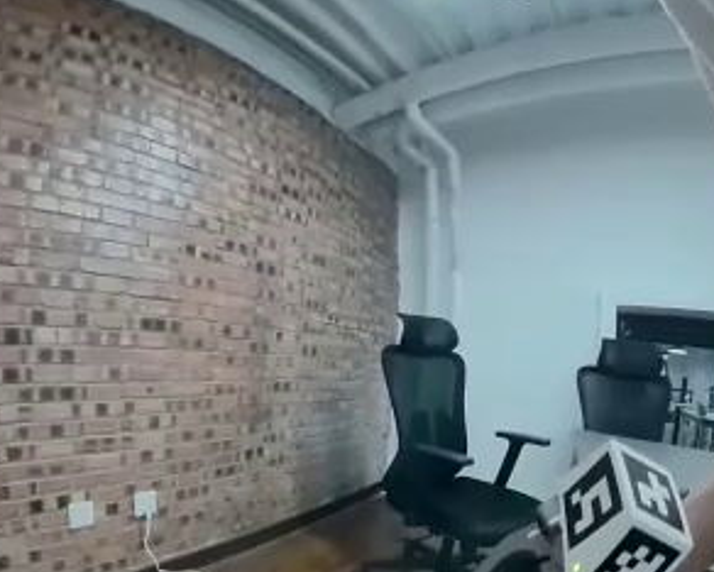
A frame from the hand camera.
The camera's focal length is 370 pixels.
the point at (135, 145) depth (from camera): 120.8 cm
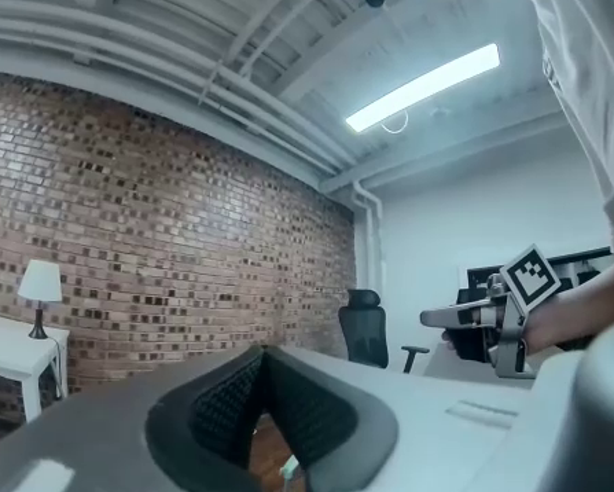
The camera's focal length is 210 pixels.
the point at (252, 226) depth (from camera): 173.1 cm
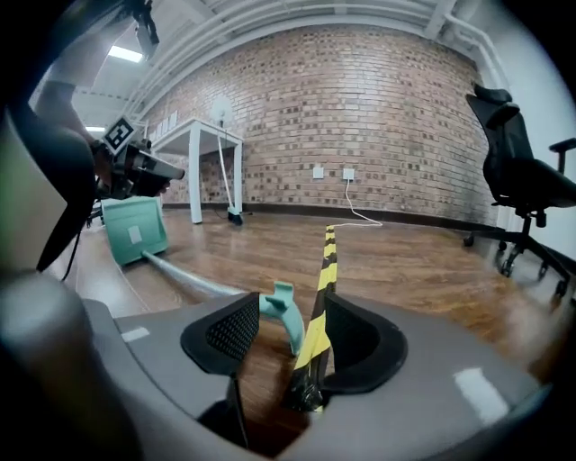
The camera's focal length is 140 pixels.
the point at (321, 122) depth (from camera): 98.6 cm
